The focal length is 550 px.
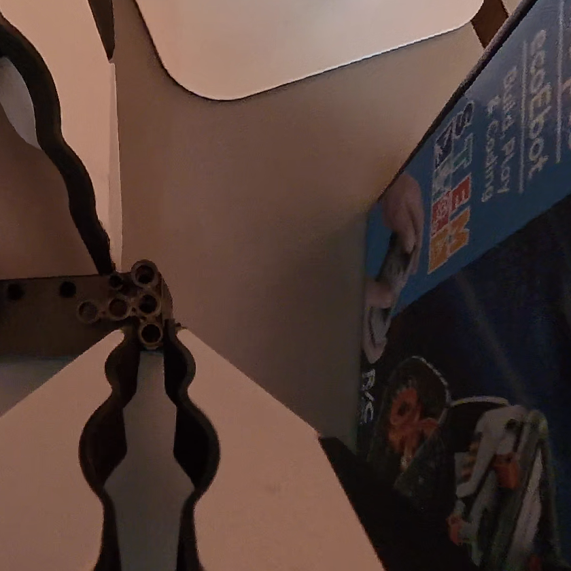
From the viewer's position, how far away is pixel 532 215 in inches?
5.85

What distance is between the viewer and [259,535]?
7.3 centimetres

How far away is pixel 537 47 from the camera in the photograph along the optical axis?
0.536 ft

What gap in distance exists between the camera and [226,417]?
3.83 inches

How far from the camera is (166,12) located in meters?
0.275

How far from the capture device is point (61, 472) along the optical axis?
77 millimetres

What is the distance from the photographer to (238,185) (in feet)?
0.860
